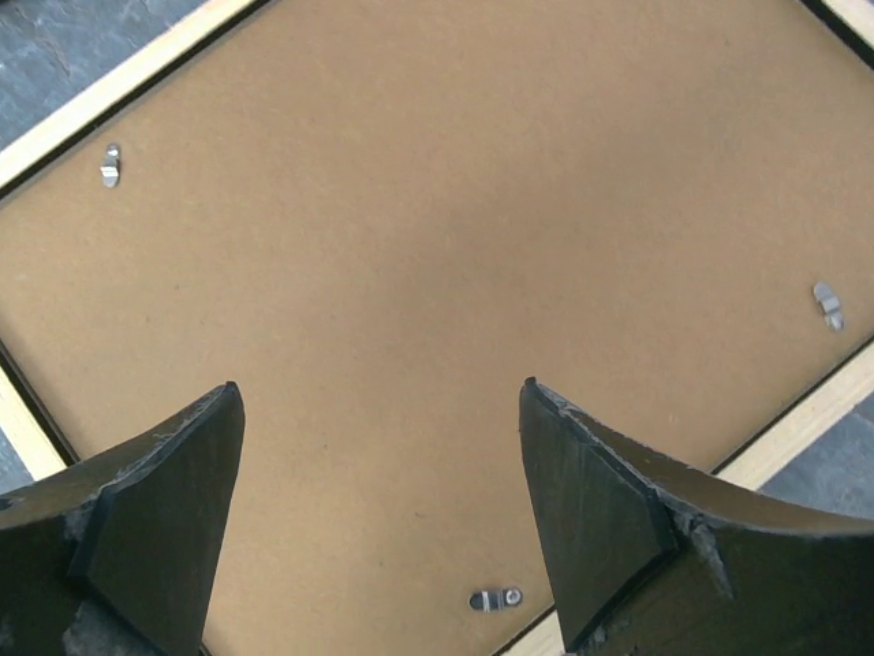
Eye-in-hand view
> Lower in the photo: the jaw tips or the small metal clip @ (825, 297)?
The jaw tips are lower in the photo.
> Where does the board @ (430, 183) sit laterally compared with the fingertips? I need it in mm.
Taken left-right from the claw, the board is located 23mm right.
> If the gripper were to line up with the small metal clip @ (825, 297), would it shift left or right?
Relative to the end effector, the small metal clip @ (825, 297) falls on the right.
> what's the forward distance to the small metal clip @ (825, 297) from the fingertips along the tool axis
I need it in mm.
Projected onto the approach axis, the distance from the fingertips to the small metal clip @ (825, 297) comes to 96mm.
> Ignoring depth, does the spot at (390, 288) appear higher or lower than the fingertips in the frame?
In the frame, the spot at (390, 288) appears higher than the fingertips.
